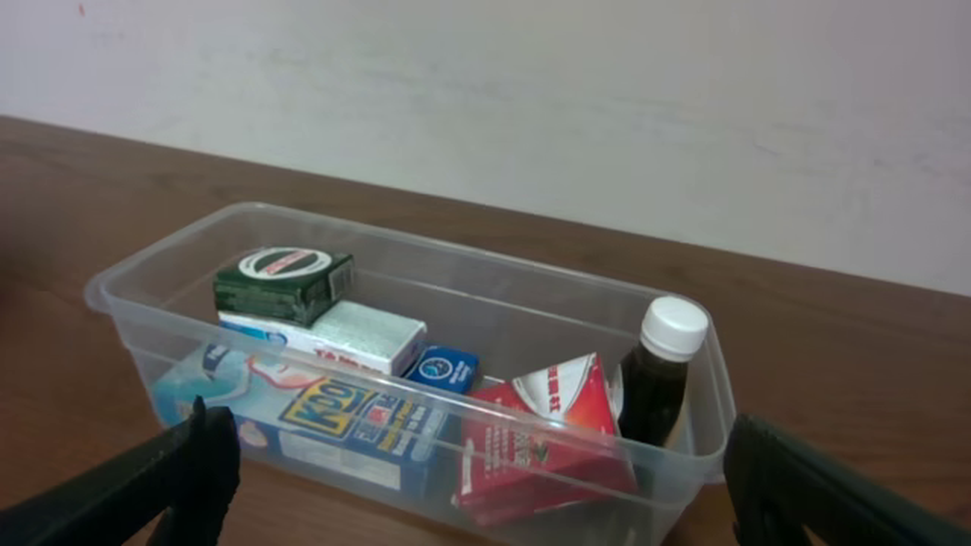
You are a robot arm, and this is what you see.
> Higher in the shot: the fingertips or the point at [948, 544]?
The fingertips
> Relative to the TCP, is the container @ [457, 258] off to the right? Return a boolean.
False
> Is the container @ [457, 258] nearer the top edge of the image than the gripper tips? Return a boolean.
True
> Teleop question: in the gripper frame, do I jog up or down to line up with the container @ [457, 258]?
down
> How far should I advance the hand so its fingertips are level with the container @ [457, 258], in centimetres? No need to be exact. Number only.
22
